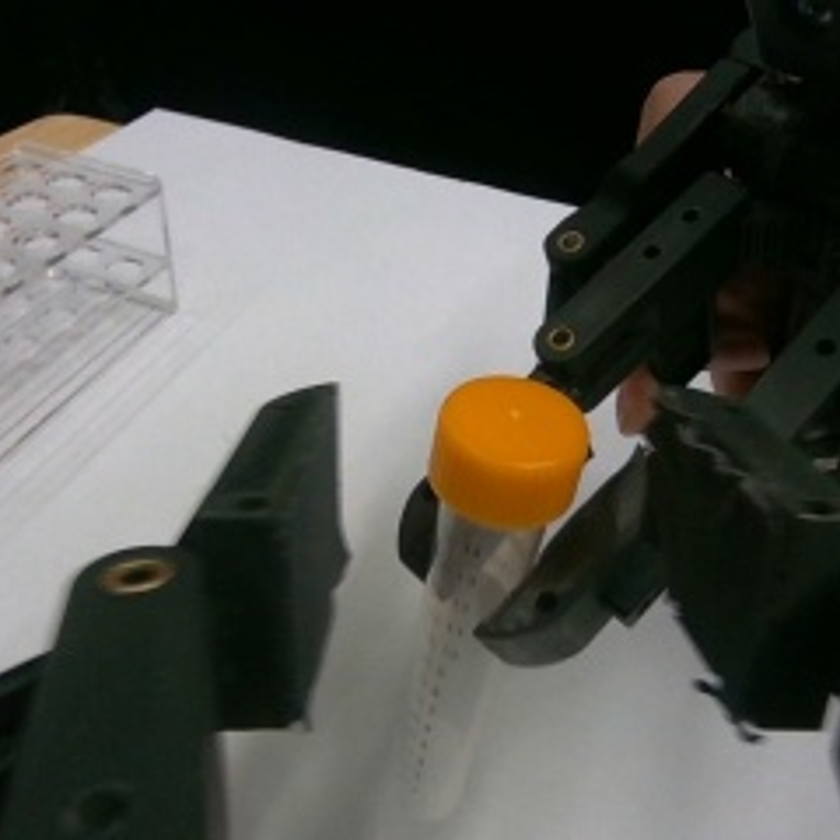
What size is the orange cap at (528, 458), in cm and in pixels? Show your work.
True span ≈ 2.0 cm
Endpoints: (439, 429), (578, 475)
Span in the image = √((578 − 439)² + (475 − 429)²) = 146 px
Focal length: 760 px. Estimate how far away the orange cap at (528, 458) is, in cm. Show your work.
Depth = focal length × true span ÷ span in the image = 760 × 2.0 ÷ 146 = 10.4 cm
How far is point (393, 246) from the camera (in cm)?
46.3
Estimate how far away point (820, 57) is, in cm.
13.8
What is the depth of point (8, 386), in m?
0.328
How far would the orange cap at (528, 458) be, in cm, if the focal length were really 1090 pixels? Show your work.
Depth = focal length × true span ÷ span in the image = 1090 × 2.0 ÷ 146 = 14.9 cm
